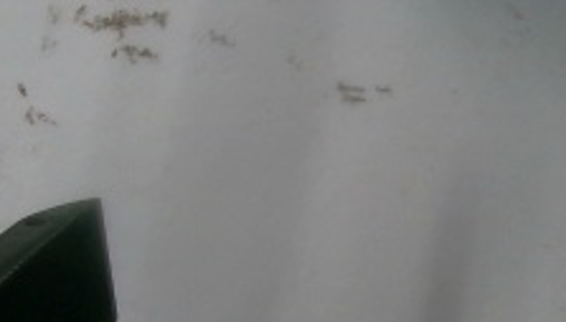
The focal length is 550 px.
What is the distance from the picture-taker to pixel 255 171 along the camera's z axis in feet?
0.550

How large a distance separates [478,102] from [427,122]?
0.016 m

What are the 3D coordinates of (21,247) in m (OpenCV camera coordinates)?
(-0.036, 0.012, 0.078)

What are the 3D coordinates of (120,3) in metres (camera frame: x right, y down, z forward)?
(-0.051, -0.050, 0.182)

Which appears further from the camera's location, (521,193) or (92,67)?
(92,67)

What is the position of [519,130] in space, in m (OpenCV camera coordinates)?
(0.070, -0.009, 0.161)

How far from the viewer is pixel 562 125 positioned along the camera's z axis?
0.524ft

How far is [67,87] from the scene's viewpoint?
0.179 m

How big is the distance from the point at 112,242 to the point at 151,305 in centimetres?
2.3

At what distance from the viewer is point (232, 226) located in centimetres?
16.6

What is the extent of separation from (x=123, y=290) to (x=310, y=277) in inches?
2.24

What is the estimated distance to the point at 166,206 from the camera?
0.169m

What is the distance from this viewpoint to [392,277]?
15.8 cm

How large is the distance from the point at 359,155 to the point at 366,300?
0.141 feet

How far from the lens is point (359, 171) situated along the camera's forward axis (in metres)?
0.164

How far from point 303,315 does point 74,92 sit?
0.100m

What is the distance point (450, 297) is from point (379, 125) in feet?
0.180

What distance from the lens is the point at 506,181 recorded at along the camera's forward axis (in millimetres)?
159

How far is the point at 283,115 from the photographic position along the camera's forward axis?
0.170m
